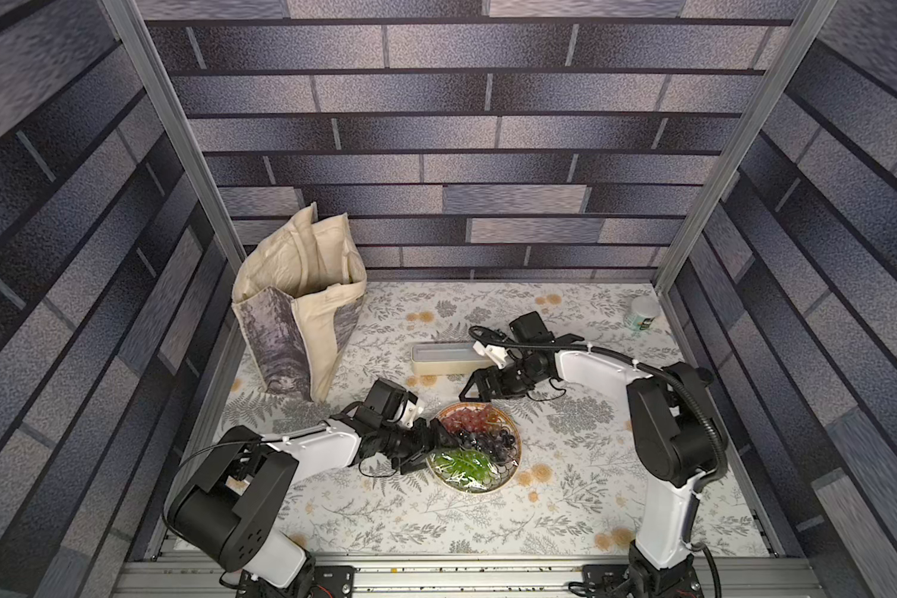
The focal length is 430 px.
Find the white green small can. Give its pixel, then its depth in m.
(644, 309), 1.085 m
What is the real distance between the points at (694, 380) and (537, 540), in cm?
45.2
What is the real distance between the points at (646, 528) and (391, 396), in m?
0.442
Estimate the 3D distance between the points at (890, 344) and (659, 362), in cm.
44.7
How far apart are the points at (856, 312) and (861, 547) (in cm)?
37.3
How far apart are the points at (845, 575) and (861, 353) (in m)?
0.370
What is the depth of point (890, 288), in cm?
63.5
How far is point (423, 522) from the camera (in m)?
0.833
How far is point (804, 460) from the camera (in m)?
0.791
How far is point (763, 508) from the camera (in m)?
0.893
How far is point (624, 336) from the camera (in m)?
1.118
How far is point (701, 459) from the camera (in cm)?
52.5
